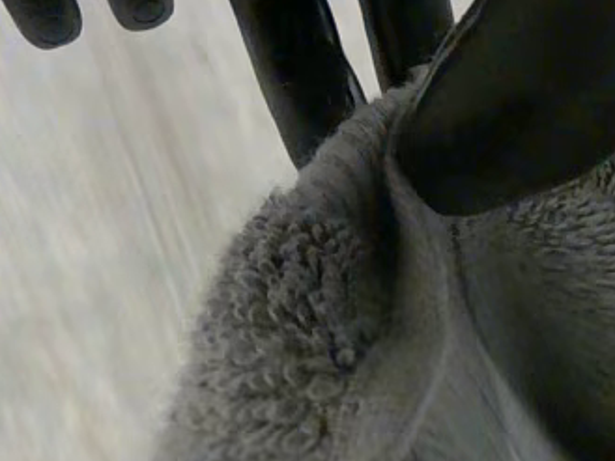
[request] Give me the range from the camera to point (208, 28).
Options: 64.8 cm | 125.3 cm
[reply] 64.8 cm
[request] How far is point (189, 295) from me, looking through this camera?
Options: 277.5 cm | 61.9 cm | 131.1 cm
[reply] 61.9 cm
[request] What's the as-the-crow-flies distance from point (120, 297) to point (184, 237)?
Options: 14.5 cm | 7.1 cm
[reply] 7.1 cm
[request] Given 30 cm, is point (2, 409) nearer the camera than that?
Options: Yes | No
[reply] No
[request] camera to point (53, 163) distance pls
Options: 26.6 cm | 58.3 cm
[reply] 58.3 cm
